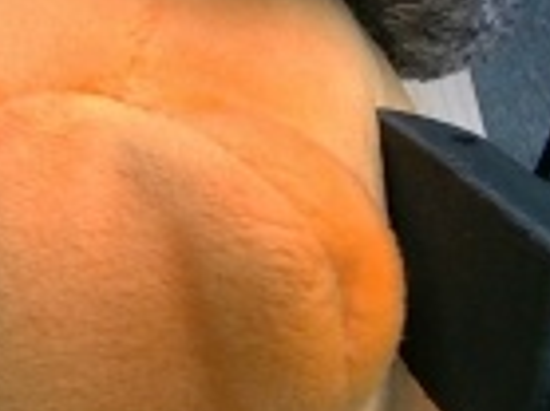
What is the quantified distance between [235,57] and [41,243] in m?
0.03

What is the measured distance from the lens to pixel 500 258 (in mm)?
81

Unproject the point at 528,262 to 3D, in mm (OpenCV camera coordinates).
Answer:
(20, 4, 78)

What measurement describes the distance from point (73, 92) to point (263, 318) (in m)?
0.03

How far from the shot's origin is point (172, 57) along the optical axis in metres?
0.08

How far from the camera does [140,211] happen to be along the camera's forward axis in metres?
0.08

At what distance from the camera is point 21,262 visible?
0.248 feet

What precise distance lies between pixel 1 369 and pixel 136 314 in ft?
0.04

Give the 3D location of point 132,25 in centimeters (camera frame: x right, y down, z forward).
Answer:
(-1.3, -1.7, 8.1)

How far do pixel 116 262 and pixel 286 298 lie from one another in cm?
1.5

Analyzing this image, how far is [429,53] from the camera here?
123 millimetres

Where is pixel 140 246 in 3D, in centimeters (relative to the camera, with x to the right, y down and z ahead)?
(-1.2, 0.4, 7.6)

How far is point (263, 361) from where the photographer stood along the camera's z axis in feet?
0.25

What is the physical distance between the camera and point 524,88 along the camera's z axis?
1232 mm

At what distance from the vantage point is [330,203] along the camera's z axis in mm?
79

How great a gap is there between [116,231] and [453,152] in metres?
0.04

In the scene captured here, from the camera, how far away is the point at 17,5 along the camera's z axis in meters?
0.08
